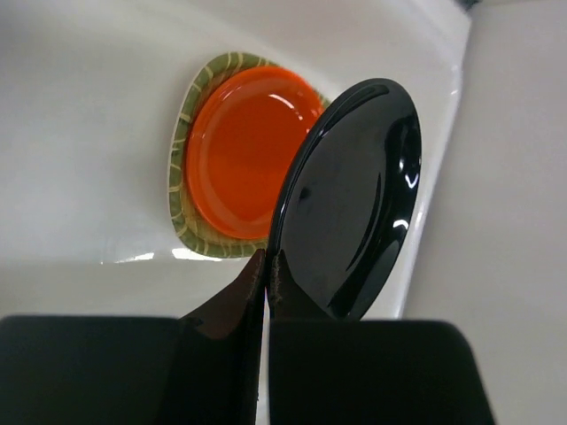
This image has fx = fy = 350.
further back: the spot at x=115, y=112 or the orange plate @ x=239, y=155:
The orange plate @ x=239, y=155
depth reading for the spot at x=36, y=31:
20 cm
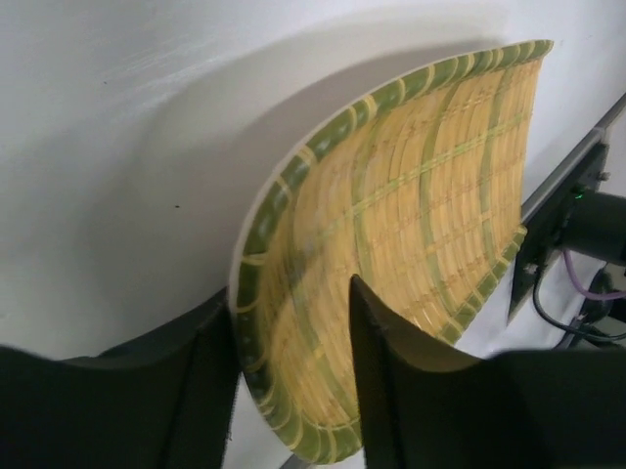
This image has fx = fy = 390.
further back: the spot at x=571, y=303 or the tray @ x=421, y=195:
The spot at x=571, y=303
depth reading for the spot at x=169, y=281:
13 cm
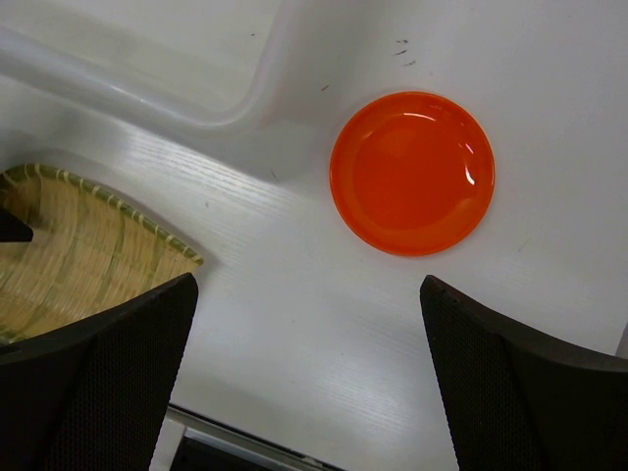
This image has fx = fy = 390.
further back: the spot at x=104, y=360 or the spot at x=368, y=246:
The spot at x=368, y=246
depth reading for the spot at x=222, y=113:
37 cm
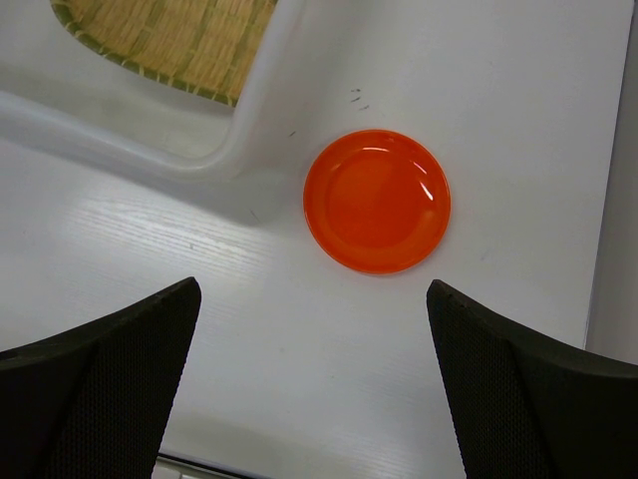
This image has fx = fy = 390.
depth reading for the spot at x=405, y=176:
41 cm
